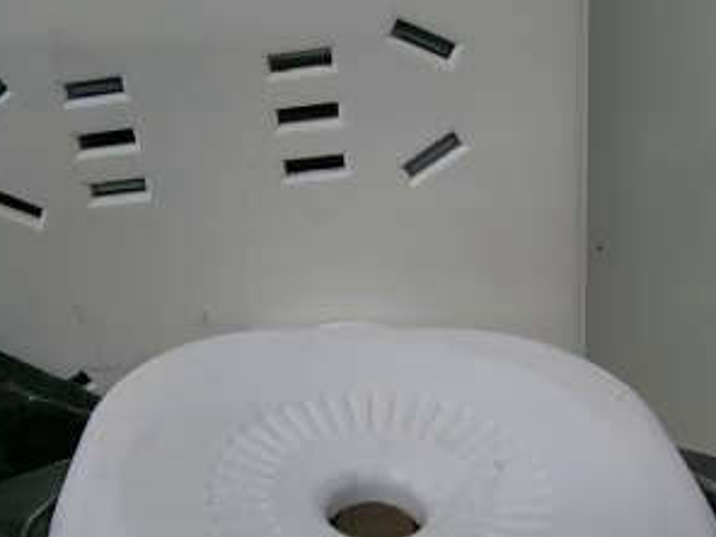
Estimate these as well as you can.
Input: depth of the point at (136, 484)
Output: about 7.5 cm
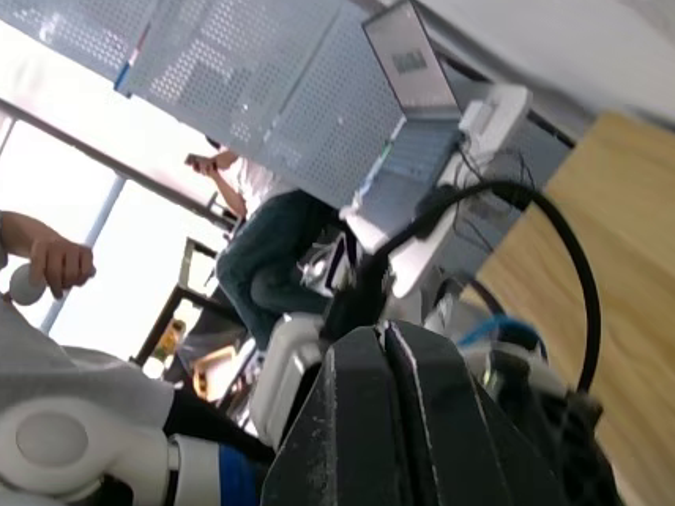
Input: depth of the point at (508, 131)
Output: about 94.4 cm
